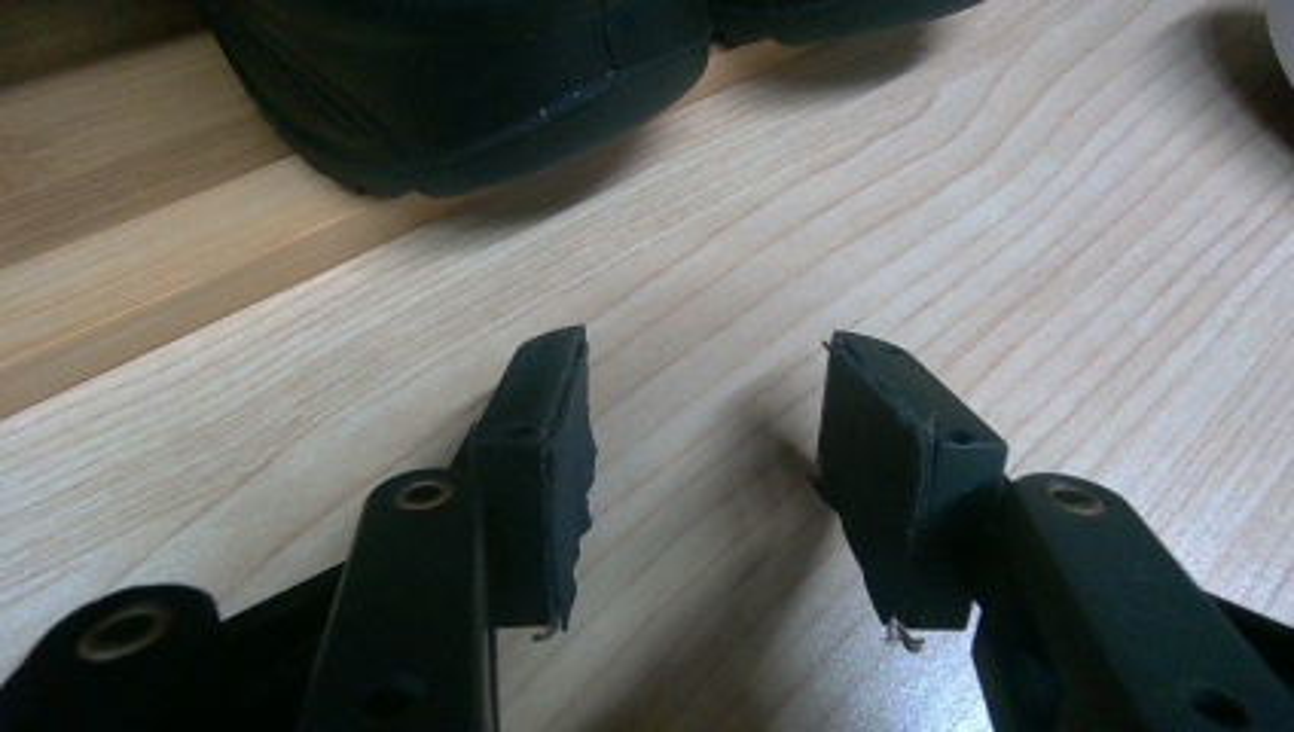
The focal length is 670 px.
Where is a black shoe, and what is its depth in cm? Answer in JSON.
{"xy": [428, 99], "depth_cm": 9.8}
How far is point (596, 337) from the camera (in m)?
0.122
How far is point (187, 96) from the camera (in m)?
0.139
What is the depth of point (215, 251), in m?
0.115
